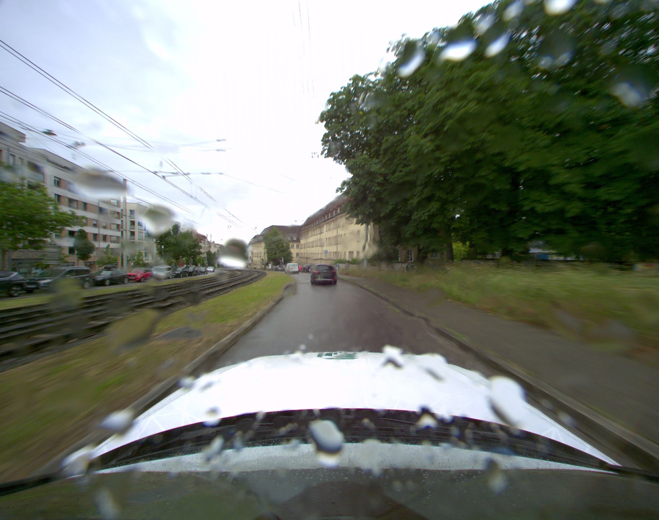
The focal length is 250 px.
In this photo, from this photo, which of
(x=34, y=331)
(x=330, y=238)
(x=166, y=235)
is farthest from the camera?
(x=330, y=238)

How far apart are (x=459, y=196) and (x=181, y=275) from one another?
129ft

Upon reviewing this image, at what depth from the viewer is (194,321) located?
6057mm

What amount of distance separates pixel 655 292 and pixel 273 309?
27.7ft

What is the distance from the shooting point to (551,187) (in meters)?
9.55

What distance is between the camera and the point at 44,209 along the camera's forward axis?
1684 cm

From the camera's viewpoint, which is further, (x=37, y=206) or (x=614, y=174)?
(x=37, y=206)

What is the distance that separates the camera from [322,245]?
240 feet

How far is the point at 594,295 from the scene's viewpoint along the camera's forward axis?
178 inches

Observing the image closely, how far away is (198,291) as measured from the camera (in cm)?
1496

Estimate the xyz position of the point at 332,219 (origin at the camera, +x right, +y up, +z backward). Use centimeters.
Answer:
(-48, 984, -6280)

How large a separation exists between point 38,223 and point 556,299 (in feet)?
93.2

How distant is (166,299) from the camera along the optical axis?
1152cm

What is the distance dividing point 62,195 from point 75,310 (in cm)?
5240

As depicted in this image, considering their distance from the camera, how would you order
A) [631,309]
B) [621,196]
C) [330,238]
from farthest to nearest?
[330,238] → [621,196] → [631,309]

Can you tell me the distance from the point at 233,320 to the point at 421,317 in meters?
4.67

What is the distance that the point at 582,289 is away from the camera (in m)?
4.52

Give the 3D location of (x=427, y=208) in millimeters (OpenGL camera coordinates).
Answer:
(4448, 2371, -11804)

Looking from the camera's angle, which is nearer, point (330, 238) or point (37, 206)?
point (37, 206)

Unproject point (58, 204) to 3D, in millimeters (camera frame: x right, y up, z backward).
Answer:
(-20634, 3965, -18436)

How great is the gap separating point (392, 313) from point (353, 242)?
42816 millimetres

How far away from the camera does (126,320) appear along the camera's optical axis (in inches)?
272
